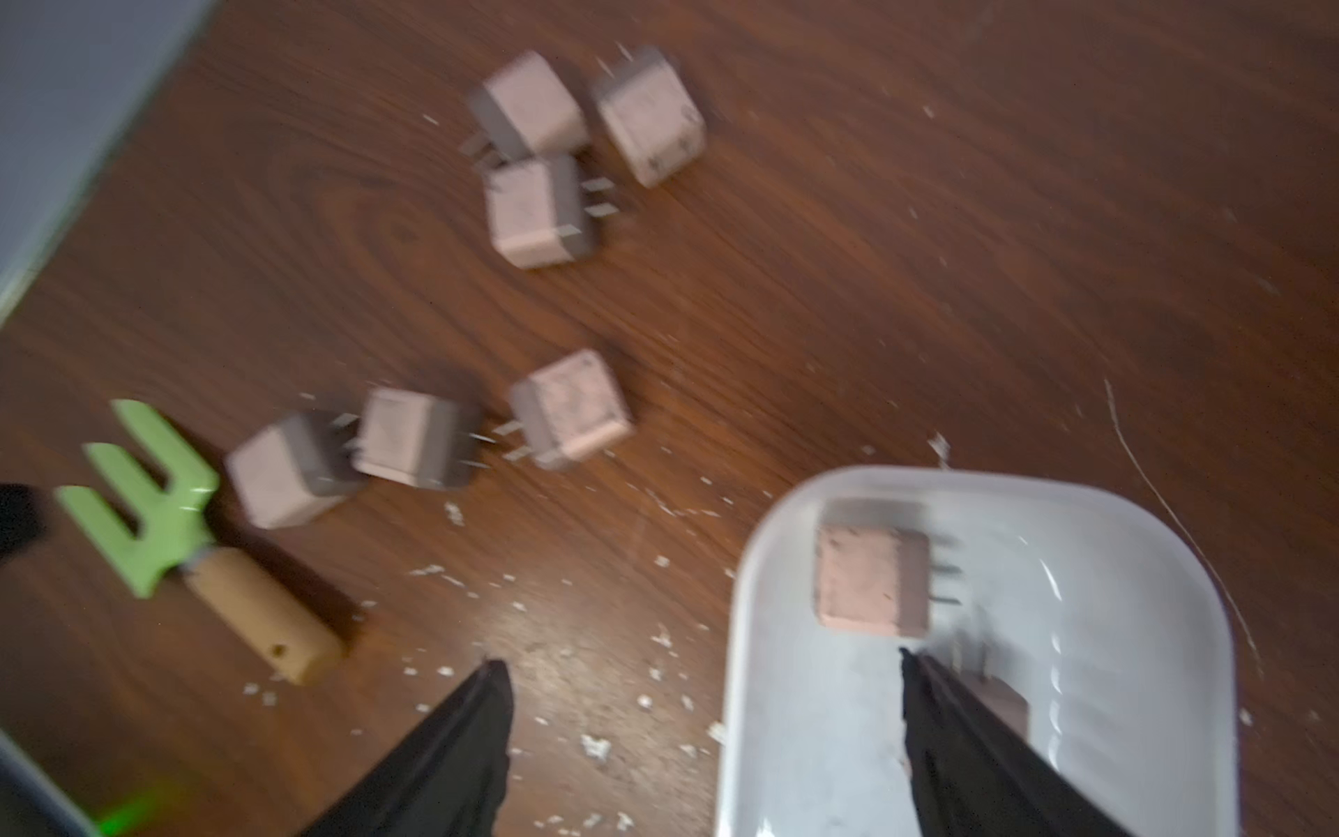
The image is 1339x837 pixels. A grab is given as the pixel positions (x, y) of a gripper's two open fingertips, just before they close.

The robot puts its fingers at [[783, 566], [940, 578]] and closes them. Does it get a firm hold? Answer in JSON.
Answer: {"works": true}

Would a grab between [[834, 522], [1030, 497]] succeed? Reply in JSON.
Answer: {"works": false, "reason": "finger_hits_object"}

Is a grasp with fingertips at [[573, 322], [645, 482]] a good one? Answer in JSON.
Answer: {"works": true}

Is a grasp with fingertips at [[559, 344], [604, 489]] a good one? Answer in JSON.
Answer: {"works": true}

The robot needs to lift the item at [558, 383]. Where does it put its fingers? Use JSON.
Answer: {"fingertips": [[520, 446], [642, 383]]}

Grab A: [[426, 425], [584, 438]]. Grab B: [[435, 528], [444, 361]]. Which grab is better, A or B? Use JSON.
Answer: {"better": "B", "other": "finger_hits_object"}

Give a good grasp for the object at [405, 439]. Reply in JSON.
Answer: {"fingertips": [[356, 432], [508, 456]]}

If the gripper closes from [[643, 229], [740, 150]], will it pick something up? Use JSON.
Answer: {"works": false, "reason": "misses"}

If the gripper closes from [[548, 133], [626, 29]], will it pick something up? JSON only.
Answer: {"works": false, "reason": "misses"}

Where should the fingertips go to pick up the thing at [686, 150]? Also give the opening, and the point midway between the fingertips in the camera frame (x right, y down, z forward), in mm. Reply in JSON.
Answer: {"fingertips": [[600, 170], [697, 95]], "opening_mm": 64, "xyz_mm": [-16, -144, 252]}

